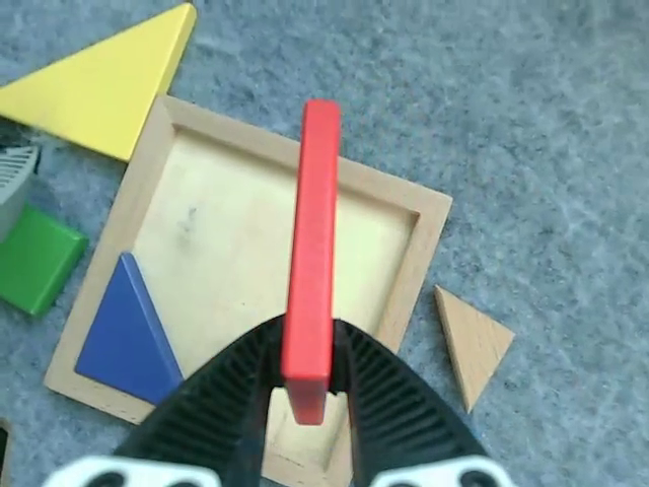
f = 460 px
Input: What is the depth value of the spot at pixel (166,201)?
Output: 180 millimeters.
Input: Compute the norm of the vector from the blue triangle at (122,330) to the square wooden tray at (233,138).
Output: 83 millimeters.
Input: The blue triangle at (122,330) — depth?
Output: 169 millimeters.
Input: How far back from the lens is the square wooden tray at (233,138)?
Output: 177 millimeters.
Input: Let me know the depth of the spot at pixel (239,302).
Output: 177 millimeters.
